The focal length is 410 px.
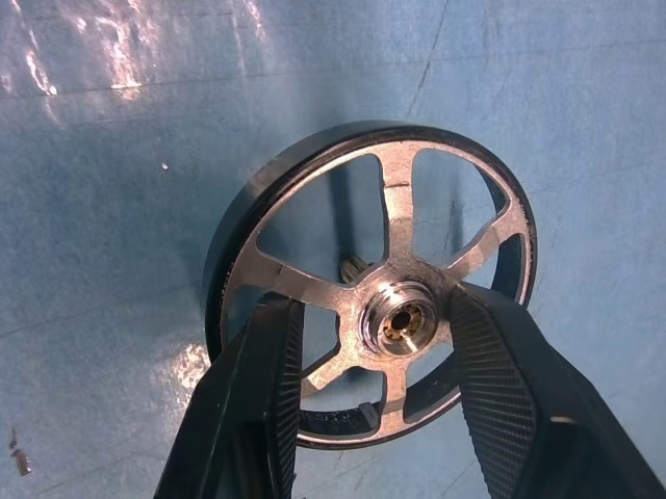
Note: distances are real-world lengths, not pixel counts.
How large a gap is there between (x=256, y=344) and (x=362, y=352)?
3.1 cm

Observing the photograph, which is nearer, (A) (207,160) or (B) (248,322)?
(B) (248,322)

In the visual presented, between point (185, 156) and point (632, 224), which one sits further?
point (632, 224)

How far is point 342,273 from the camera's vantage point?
126mm

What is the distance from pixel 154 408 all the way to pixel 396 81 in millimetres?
116

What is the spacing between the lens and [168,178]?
100 mm

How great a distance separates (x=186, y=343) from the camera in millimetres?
112

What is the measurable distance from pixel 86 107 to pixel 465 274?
0.09 metres

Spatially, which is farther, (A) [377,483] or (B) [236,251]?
(A) [377,483]

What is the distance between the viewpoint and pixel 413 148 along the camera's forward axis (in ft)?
0.27

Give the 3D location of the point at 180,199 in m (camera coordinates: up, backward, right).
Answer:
(0.013, -0.102, -0.037)

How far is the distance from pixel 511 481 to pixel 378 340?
37mm

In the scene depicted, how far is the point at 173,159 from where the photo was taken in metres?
0.10

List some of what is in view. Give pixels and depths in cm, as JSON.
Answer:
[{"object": "spoked rotor", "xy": [401, 218], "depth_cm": 8.9}]

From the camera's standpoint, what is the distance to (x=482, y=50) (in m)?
0.13

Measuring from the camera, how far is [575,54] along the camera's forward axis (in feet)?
0.48

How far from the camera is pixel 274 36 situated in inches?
4.04

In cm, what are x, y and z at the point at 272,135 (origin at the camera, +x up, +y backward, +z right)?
(3.1, -10.8, -1.5)
